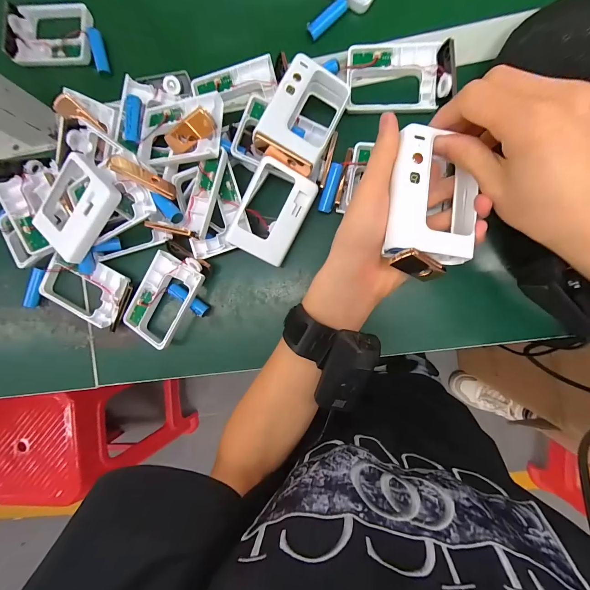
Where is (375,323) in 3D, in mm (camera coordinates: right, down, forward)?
(112, 41, 409)

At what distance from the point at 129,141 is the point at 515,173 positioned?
351mm

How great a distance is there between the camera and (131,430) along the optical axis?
1.159 meters

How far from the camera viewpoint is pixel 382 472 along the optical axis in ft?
0.742

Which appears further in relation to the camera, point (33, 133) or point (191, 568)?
point (33, 133)

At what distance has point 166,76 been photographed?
32.8 centimetres

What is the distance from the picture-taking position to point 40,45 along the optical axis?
35.9 centimetres

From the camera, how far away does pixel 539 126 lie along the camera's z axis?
16.2cm

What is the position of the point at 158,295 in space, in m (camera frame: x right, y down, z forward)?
(-0.155, 0.000, 0.332)

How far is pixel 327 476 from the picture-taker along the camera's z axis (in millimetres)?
211

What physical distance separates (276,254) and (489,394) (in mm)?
956

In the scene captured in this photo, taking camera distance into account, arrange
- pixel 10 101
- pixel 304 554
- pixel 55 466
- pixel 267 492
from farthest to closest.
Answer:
1. pixel 55 466
2. pixel 10 101
3. pixel 267 492
4. pixel 304 554

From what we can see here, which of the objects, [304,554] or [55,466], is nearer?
[304,554]

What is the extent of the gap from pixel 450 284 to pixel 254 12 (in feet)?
2.589

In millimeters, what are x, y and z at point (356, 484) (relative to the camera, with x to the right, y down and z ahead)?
(43, 134, 206)

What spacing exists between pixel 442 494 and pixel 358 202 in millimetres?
222

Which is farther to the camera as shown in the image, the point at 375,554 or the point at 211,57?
the point at 211,57

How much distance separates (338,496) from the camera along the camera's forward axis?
0.195 meters

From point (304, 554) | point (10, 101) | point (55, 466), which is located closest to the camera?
point (304, 554)

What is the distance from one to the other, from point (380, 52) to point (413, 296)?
0.285 m

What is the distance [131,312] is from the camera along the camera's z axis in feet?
1.120

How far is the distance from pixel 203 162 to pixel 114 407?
1159 mm

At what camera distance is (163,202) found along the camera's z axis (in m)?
0.290
